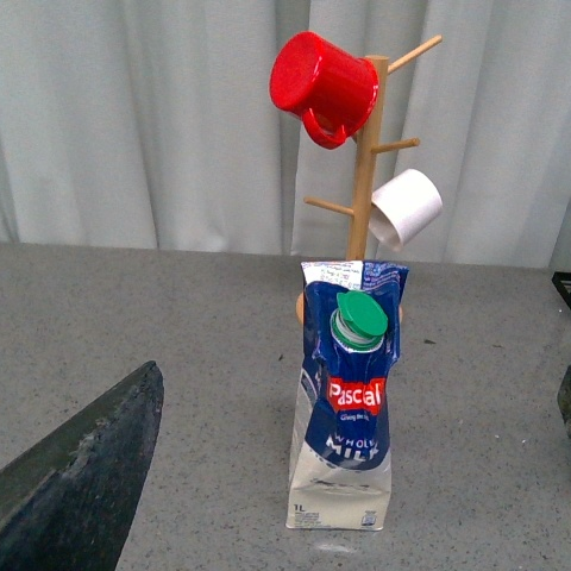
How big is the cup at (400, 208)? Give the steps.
Actual span: about 8.6 cm
Endpoints: (374, 233), (430, 181)
Apparent span = sqrt((430 - 374)^2 + (233 - 181)^2) = 76 px
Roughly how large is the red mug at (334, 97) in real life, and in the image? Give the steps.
Actual span: about 9.3 cm
Endpoints: (272, 66), (369, 115)
Apparent span = sqrt((369 - 272)^2 + (115 - 66)^2) = 109 px
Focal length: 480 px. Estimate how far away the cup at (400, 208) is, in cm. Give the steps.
Depth = focal length * actual span / apparent span = 480 * 8.6 / 76 = 54.3 cm
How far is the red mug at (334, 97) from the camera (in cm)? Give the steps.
Depth = focal length * actual span / apparent span = 480 * 9.3 / 109 = 41.0 cm
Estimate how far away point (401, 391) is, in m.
0.487
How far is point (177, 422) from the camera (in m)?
0.436
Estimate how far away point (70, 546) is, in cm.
6.9
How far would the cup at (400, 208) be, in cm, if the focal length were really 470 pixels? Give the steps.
Depth = focal length * actual span / apparent span = 470 * 8.6 / 76 = 53.2 cm
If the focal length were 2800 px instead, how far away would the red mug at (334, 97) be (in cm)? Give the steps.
Depth = focal length * actual span / apparent span = 2800 * 9.3 / 109 = 238.9 cm
